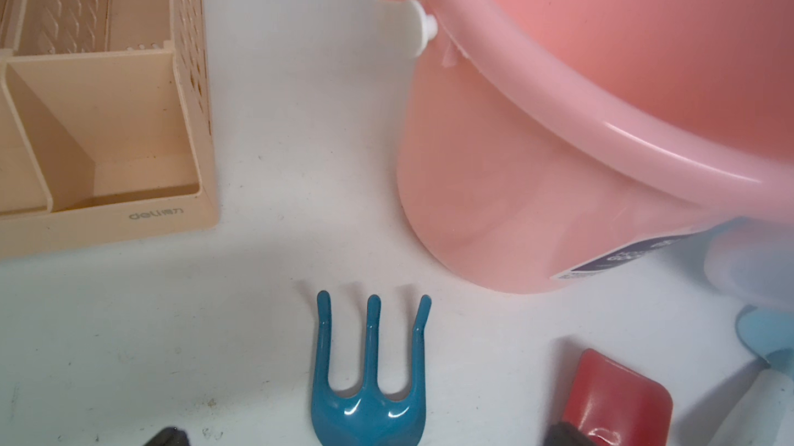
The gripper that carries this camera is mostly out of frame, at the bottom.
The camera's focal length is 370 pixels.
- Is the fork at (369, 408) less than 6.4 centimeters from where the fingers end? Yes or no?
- no
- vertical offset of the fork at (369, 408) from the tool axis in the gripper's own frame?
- 10.5 centimeters down
